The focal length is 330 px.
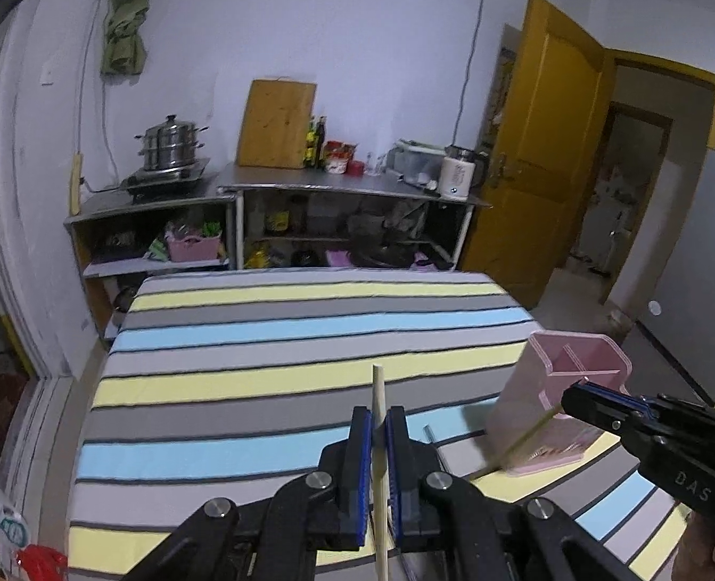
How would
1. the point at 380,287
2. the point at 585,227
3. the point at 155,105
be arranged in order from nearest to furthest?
the point at 380,287 < the point at 155,105 < the point at 585,227

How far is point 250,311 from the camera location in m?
0.50

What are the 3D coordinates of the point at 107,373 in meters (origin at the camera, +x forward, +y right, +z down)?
(0.340, -0.345, 0.098)

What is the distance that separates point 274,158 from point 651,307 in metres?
1.72

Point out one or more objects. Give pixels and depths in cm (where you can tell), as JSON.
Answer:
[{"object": "pale wooden chopstick", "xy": [378, 491]}, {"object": "striped table", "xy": [299, 343], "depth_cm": 45.5}, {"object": "metal shelf counter", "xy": [330, 186], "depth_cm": 123.1}]

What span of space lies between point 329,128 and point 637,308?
2.89m

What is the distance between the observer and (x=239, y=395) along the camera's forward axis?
359mm

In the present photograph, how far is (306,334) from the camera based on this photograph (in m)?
0.48

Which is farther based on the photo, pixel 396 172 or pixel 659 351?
pixel 396 172

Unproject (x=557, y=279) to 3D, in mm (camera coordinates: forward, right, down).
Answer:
(2765, 1932, -154)

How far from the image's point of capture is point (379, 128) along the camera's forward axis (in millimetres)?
1550

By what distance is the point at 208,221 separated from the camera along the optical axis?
1.18 m

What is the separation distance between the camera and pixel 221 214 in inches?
46.55

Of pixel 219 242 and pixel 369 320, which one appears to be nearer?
pixel 369 320

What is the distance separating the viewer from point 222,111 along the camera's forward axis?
1.30 meters

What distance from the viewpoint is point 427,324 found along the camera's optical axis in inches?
21.28

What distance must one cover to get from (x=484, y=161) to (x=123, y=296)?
175.8cm

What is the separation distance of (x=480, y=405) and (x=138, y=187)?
127.3 cm
